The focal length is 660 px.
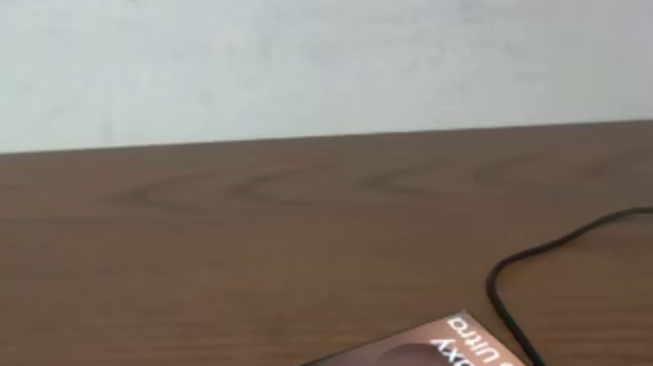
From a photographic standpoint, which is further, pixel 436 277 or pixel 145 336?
pixel 436 277

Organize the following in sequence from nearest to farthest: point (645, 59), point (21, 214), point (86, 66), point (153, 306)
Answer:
point (153, 306) → point (21, 214) → point (86, 66) → point (645, 59)

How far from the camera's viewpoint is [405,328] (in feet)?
1.254

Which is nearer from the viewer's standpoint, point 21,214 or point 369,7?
point 21,214

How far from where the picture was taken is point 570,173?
0.581 meters

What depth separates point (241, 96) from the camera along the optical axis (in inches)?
23.68

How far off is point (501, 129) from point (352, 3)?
0.197m

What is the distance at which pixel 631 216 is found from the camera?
1.695 feet

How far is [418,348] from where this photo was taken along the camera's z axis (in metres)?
0.354

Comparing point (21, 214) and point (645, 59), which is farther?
point (645, 59)

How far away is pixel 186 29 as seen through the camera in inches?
22.33

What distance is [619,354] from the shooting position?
14.61 inches

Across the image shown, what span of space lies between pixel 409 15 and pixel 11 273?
0.396 m

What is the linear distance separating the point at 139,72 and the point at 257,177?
0.141m

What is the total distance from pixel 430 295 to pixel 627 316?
4.62 inches

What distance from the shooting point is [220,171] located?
0.560m

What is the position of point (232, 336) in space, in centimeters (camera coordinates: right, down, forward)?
(-5.4, 8.8, 37.0)

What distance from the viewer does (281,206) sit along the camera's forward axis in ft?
1.666

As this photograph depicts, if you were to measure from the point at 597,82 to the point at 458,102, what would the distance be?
14.3 cm

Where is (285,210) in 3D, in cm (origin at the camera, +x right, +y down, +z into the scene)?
(-3.2, 2.1, 50.2)

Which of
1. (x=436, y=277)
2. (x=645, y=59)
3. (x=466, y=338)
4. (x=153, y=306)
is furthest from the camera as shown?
(x=645, y=59)

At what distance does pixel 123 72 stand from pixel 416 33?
262mm

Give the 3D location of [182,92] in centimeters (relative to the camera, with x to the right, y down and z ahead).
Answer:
(-12.9, -8.0, 58.9)
